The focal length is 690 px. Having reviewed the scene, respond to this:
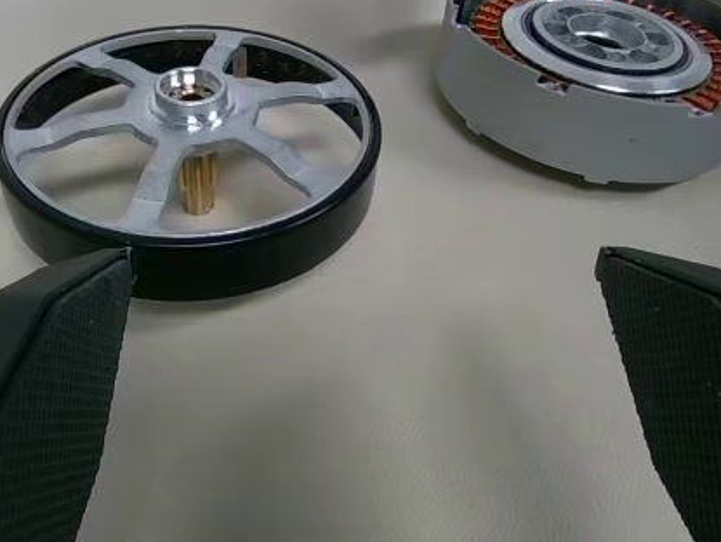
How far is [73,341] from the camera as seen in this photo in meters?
0.076

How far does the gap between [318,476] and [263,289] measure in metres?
0.040

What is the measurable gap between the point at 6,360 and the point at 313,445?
7.3 centimetres

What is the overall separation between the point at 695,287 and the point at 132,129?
11.4cm

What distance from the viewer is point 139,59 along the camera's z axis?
0.173 metres

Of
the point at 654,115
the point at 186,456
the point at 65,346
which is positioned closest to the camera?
the point at 65,346

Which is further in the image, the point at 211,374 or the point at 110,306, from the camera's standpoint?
the point at 211,374

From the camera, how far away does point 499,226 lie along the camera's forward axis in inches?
7.01

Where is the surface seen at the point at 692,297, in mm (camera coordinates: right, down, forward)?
(38, 3, 82)

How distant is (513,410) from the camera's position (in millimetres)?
137

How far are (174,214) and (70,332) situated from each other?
0.096 metres

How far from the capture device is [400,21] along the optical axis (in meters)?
0.244

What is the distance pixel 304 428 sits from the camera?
130mm

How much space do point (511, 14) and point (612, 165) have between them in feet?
0.196

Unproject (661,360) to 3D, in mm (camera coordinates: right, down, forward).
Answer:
(38, 11, 90)

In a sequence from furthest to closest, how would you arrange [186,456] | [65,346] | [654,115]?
[654,115] → [186,456] → [65,346]

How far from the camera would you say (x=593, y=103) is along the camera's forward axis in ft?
0.556

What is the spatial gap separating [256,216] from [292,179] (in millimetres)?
30

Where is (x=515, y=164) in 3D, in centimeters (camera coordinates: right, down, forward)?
(4.4, -3.1, 19.8)

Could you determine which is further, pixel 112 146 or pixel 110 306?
pixel 112 146

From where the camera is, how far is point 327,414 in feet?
0.435

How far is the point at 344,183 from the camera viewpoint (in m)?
0.146
